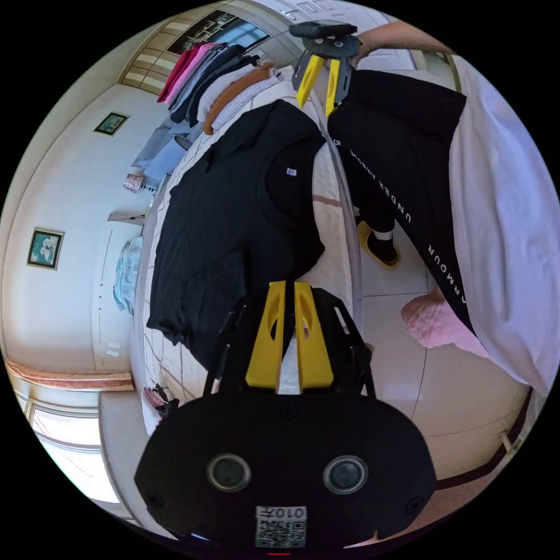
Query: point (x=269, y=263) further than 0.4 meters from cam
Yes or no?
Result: No
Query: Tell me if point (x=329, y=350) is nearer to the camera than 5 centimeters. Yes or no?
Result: No
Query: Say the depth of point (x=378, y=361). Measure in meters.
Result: 0.611 meters
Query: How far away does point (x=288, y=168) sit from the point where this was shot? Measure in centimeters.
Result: 22.1 centimeters
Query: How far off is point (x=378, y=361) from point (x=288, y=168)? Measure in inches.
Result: 30.9 inches
